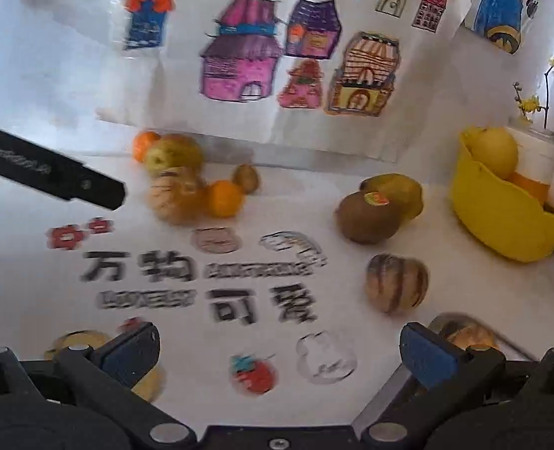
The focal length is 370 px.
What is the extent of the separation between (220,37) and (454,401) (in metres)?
0.348

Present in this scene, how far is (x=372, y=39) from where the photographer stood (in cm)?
35.9

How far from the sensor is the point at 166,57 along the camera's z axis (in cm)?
32.2

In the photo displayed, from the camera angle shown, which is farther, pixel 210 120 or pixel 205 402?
pixel 210 120

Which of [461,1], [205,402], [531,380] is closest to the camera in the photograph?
[531,380]

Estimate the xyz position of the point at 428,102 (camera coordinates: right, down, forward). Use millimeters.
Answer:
(193, -158, 433)

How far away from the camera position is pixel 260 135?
1.282 feet

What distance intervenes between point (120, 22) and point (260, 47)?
0.138 meters

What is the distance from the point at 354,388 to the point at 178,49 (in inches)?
12.80

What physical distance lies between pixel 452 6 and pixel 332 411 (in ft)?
1.414

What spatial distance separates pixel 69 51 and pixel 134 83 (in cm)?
7.6

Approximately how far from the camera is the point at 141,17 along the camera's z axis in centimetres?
29.0

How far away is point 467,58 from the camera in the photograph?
40.2 cm

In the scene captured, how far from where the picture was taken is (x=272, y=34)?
0.331m

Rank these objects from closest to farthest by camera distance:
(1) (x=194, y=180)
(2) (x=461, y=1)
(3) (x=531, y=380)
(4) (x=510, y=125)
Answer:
(3) (x=531, y=380)
(1) (x=194, y=180)
(2) (x=461, y=1)
(4) (x=510, y=125)

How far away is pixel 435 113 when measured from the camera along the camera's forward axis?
44.6 centimetres

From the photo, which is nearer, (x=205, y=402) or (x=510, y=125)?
(x=205, y=402)

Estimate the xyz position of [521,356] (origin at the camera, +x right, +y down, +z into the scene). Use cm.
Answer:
(20.8, 11.0, 25.3)

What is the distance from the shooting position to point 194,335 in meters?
0.228

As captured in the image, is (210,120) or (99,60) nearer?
(99,60)

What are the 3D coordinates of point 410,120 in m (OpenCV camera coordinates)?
(0.168, -0.133, 0.440)

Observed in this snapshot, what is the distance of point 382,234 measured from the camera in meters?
0.338

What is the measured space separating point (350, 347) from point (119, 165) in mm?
279
